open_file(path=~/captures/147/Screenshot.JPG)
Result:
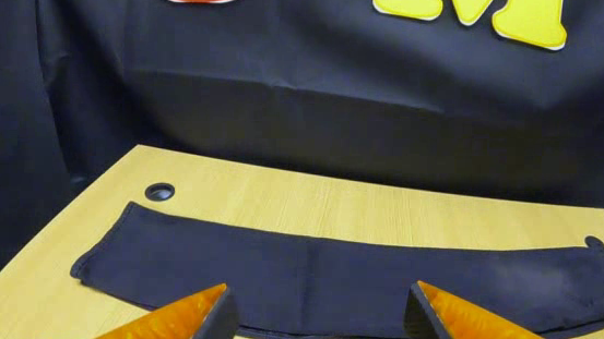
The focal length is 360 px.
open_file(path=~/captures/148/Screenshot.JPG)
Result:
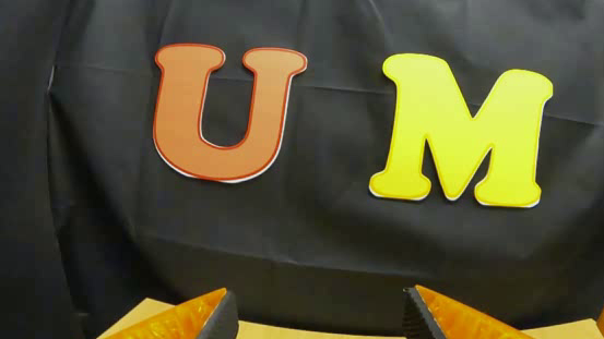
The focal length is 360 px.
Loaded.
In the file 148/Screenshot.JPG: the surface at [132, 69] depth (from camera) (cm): 64.0
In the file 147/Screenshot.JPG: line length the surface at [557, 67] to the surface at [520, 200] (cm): 32.9
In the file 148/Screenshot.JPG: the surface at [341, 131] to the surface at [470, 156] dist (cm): 24.1
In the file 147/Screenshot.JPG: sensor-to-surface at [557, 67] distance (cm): 46.2
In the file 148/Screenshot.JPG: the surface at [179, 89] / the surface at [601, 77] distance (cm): 88.0
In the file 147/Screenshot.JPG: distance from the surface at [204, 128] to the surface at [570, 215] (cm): 79.7
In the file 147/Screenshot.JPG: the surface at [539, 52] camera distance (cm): 46.0
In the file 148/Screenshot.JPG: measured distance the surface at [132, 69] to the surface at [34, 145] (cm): 30.2
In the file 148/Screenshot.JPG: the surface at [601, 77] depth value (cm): 51.0
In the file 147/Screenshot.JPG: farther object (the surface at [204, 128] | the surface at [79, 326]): surface at [204, 128]
